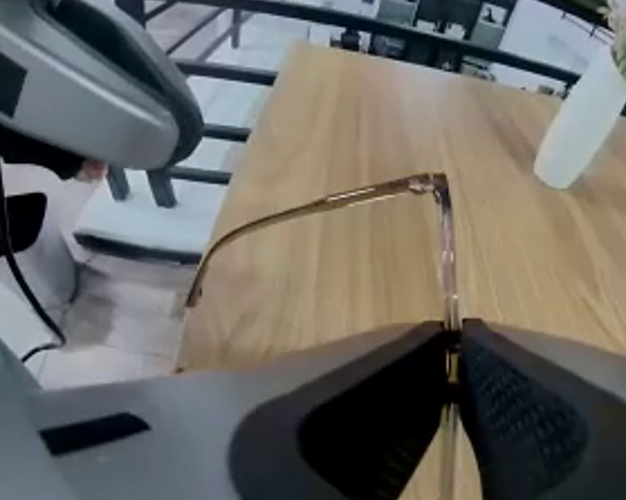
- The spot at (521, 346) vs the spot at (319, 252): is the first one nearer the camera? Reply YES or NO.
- YES
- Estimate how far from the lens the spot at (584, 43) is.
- 141.3 inches
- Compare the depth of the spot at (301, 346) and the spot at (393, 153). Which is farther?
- The spot at (393, 153)
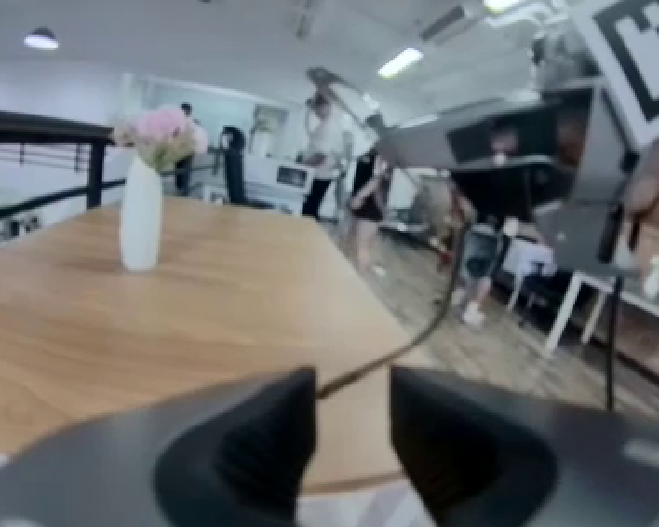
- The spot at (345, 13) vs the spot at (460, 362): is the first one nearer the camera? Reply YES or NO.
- NO
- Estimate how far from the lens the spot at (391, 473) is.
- 8.8 inches
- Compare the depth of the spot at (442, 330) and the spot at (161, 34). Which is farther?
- The spot at (161, 34)
